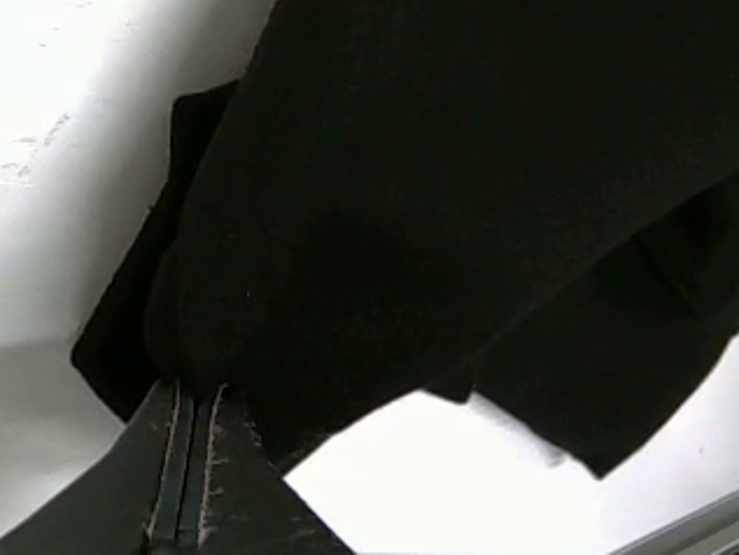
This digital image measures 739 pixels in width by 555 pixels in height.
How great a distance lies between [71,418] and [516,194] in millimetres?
100

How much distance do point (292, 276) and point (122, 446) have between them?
0.07 metres

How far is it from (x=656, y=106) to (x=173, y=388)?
0.389 feet

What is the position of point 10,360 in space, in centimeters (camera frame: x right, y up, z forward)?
(-6.6, -1.5, 16.1)

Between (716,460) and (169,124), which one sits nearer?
(169,124)

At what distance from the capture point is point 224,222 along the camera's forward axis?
0.528ft

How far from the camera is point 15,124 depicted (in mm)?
143

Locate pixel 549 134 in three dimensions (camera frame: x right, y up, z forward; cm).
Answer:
(3.5, 2.9, 19.1)

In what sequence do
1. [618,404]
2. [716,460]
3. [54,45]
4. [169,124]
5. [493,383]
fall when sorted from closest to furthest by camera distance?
[54,45]
[169,124]
[493,383]
[618,404]
[716,460]

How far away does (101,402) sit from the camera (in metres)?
0.18

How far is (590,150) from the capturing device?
7.72 inches

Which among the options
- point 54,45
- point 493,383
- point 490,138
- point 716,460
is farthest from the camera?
point 716,460

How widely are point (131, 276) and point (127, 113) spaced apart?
0.03 meters

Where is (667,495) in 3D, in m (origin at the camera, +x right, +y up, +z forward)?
(0.127, -0.094, 0.413)

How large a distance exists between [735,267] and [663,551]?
19.7 centimetres

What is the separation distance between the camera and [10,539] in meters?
0.08

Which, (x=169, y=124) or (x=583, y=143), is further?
(x=583, y=143)

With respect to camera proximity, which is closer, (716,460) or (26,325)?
(26,325)

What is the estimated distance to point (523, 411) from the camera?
0.29m

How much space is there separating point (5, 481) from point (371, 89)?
104 millimetres

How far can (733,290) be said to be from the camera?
30.0cm

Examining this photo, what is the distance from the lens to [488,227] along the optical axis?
7.52 inches

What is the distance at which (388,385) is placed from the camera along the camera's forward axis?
0.19m
